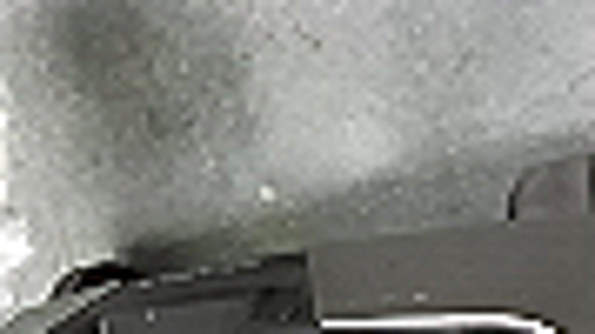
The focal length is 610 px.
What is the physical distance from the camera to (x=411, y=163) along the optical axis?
0.589 metres

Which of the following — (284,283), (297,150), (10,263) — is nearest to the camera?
(284,283)

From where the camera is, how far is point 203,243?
0.746m

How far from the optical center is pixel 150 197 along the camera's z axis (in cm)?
77.2

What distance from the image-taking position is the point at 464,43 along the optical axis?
53.9 centimetres

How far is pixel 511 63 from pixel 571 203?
0.160m

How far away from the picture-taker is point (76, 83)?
0.785m

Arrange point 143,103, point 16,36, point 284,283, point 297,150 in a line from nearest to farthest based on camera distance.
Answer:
point 284,283
point 297,150
point 143,103
point 16,36

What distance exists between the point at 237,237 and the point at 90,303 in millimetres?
196

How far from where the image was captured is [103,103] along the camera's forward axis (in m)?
0.769

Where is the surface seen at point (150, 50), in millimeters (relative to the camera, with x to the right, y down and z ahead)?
(-169, -134, 711)

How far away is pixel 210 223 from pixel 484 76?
1.198 feet

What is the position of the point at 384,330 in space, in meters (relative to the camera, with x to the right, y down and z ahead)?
(0.047, 0.090, 0.323)

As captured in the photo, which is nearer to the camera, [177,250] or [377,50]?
[377,50]

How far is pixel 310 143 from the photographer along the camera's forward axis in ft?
2.091

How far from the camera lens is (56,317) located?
582 mm

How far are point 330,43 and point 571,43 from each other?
0.713ft

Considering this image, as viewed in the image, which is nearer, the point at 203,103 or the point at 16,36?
the point at 203,103

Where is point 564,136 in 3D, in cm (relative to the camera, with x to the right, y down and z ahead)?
(22.8, -2.5, 51.4)

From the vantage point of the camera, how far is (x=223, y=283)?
47.2 centimetres

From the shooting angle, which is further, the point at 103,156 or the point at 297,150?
the point at 103,156

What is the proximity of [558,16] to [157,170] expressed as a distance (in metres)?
0.480

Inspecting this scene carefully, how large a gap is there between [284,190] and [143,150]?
202 mm
